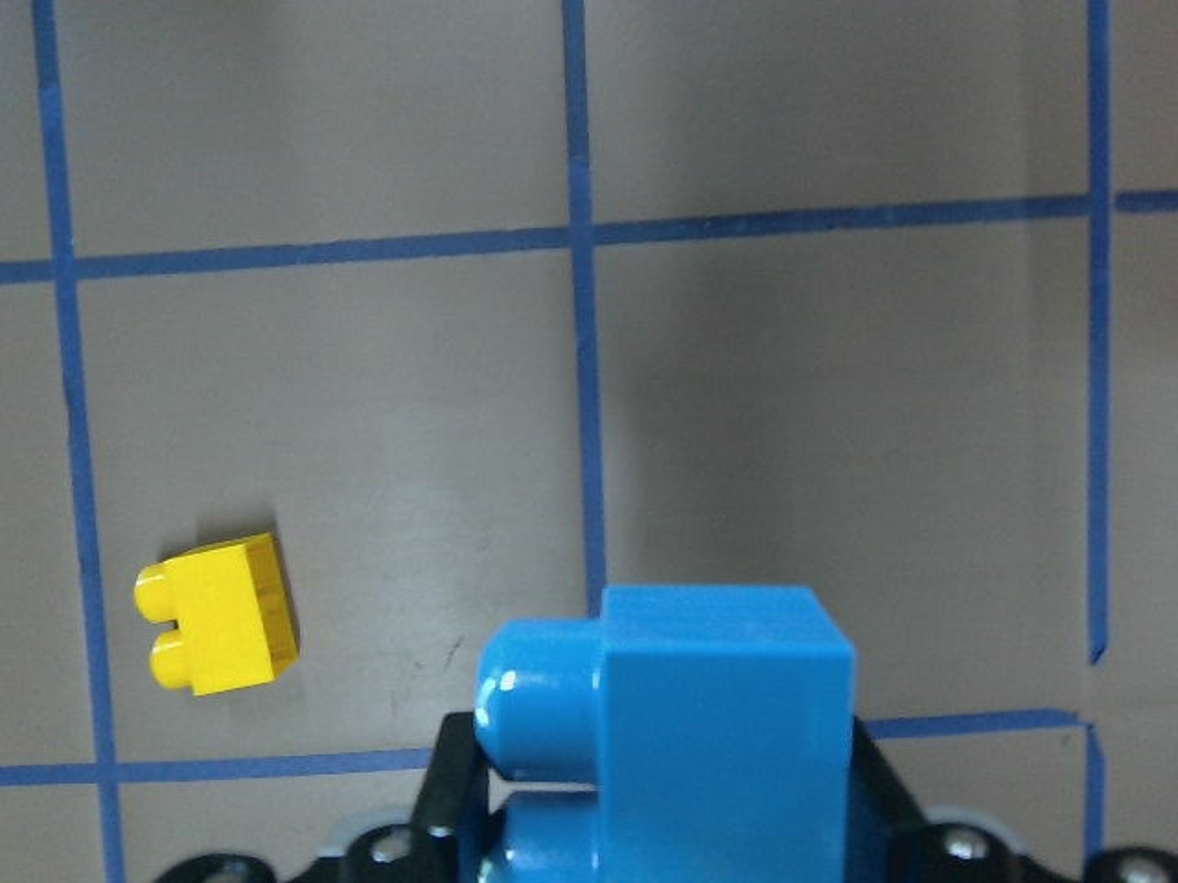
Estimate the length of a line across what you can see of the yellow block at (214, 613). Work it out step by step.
Actual span ≈ 6.4 cm
Opposite edges: (200, 549), (231, 689)
Span in pixels = √((231 − 200)² + (689 − 549)²) = 143 px
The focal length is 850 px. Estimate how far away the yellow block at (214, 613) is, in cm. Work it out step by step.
Depth = focal length × actual span ÷ span in pixels = 850 × 6.4 ÷ 143 = 38.0 cm
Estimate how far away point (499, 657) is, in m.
0.14
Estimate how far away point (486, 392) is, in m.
0.40
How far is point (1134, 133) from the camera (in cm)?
39.2
